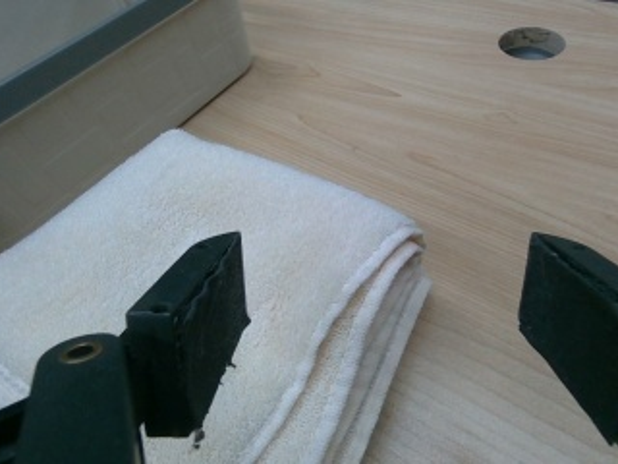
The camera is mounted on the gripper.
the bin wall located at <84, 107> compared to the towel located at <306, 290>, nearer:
the towel
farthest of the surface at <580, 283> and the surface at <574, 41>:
the surface at <574, 41>
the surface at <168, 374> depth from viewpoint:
7 centimeters
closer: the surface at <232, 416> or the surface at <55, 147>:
the surface at <232, 416>
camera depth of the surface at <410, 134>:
27 centimeters
